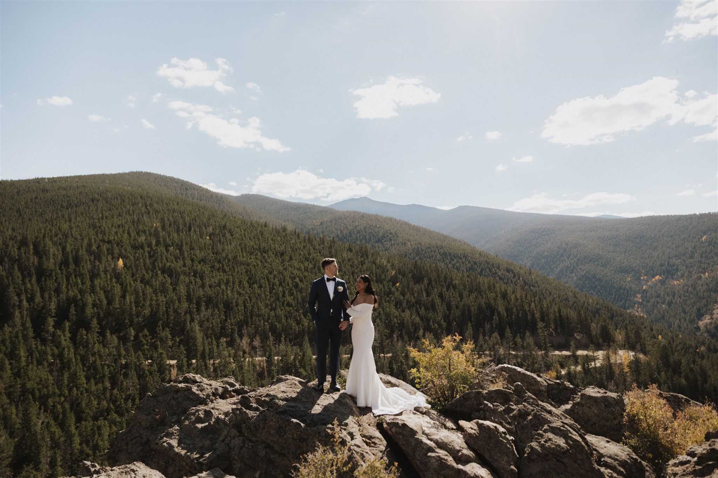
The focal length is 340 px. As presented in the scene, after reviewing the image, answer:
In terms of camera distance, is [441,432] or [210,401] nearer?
[441,432]

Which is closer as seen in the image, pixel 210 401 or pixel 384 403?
pixel 384 403

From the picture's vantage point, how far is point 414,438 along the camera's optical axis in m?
10.3

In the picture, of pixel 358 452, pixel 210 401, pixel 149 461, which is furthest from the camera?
pixel 210 401

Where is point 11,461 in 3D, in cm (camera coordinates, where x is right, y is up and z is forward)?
(-7783, -4977, 7538)

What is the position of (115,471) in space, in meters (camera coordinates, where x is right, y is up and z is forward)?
(-7.69, -7.33, 10.62)

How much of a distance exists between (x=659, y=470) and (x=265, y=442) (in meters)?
13.2

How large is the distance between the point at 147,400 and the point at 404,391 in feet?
45.1

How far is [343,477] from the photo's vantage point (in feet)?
29.2

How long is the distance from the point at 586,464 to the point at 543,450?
118cm

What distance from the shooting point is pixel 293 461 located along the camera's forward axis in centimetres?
1056

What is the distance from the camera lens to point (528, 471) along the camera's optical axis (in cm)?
1009

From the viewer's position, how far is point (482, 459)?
34.6 feet

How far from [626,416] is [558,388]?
10.6 ft

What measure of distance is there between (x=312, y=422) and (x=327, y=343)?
293cm

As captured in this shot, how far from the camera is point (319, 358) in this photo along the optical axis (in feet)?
42.7

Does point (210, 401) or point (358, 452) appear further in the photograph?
point (210, 401)

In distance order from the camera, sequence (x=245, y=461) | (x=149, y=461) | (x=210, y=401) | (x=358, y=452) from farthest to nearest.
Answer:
1. (x=210, y=401)
2. (x=149, y=461)
3. (x=245, y=461)
4. (x=358, y=452)

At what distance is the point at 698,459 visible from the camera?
941cm

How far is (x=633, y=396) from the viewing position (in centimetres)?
1445

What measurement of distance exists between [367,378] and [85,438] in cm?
9893

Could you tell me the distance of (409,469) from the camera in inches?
405

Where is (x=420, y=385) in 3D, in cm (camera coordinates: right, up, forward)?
(290, -693, 1588)
